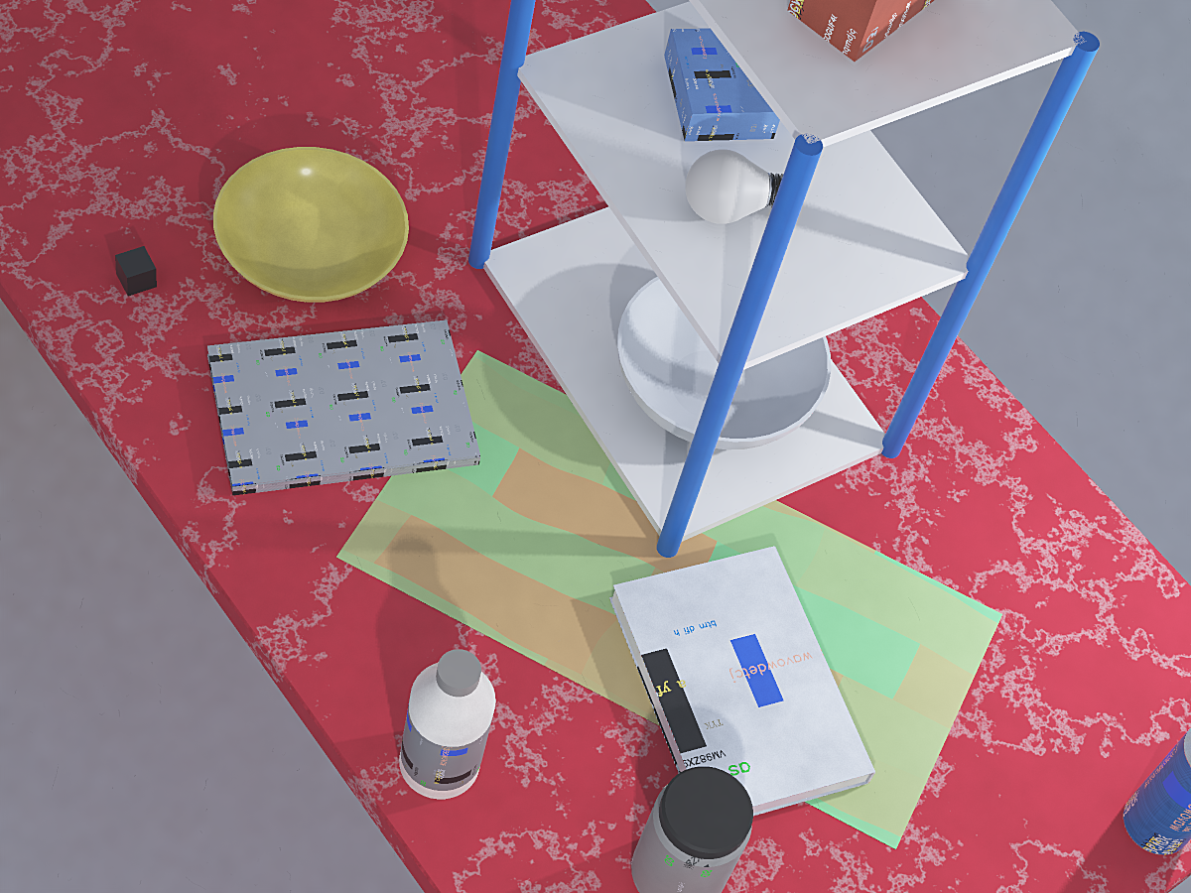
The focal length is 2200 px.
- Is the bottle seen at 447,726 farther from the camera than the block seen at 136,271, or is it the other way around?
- the block
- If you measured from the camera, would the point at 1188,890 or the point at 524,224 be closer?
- the point at 524,224
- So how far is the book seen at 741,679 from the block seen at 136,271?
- 0.59 m
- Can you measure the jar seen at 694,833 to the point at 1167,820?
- 0.38 m
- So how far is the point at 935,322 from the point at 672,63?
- 0.39 m
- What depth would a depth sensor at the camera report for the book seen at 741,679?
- 1.68 m
